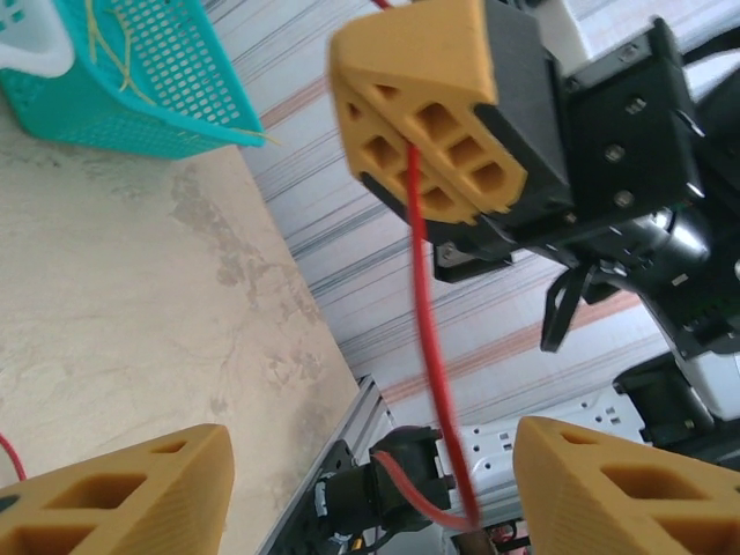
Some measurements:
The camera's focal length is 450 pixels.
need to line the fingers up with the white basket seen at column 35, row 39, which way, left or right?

left

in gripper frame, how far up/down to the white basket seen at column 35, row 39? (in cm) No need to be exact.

up by 8

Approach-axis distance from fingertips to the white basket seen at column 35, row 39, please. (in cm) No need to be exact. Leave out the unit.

24

